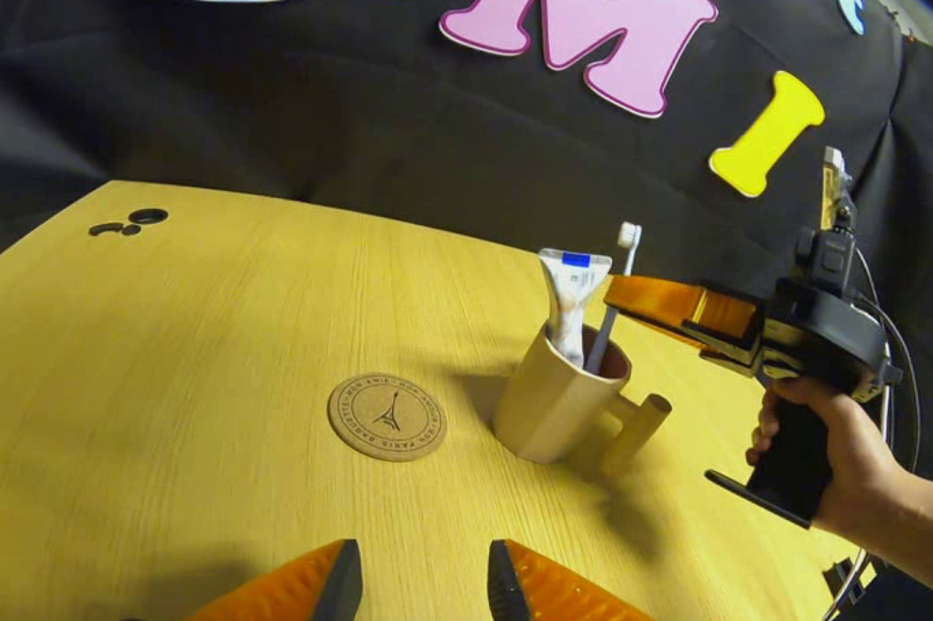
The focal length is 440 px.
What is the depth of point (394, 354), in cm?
38.4
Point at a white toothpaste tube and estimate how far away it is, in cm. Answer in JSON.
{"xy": [573, 296], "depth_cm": 27.0}
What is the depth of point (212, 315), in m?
0.346
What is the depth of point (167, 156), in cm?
46.8
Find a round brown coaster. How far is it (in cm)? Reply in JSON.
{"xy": [384, 415], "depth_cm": 31.9}
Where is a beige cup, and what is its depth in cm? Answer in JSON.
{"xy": [548, 410], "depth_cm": 30.0}
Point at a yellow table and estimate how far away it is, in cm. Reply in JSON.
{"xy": [108, 399], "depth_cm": 24.2}
